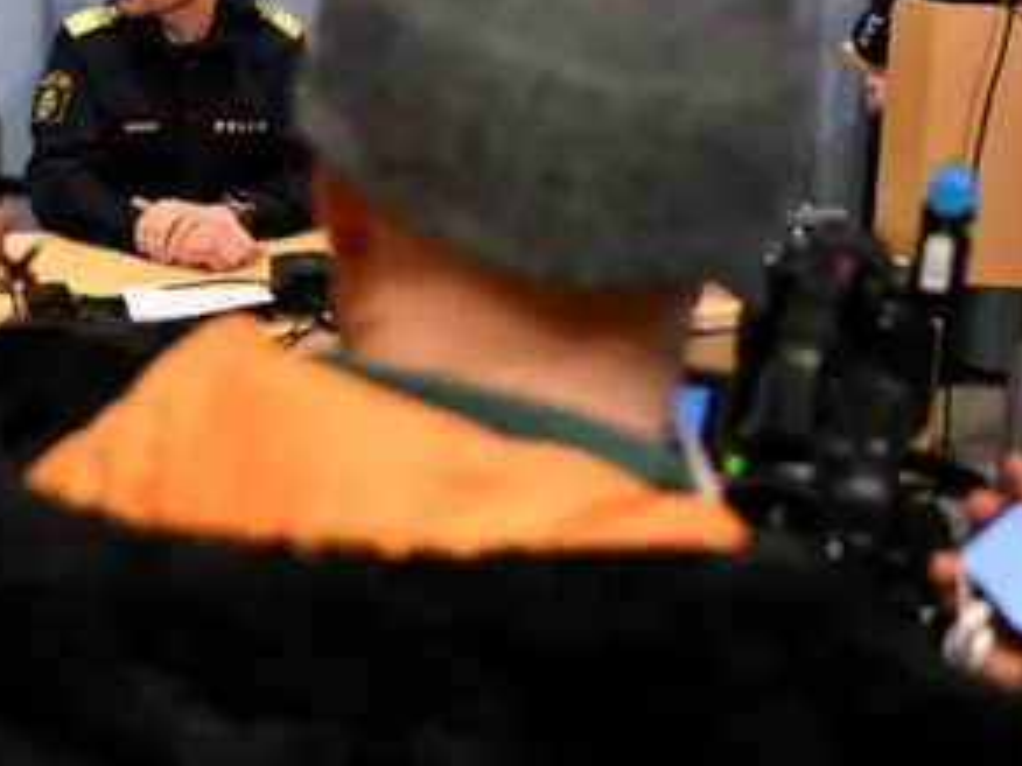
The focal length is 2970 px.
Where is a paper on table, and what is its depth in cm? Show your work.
Position in the image: (190, 302)
Edges: (124, 306), (267, 295)
Apparent size = √((267 - 124)² + (306 - 295)²) = 143 px
True size ≈ 19.3 cm
Distance = focal length × true size / apparent size = 2970 × 19.3 / 143 = 400.8 cm
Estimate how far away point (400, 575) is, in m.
1.91
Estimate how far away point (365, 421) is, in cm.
193.7
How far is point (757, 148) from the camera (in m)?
1.94
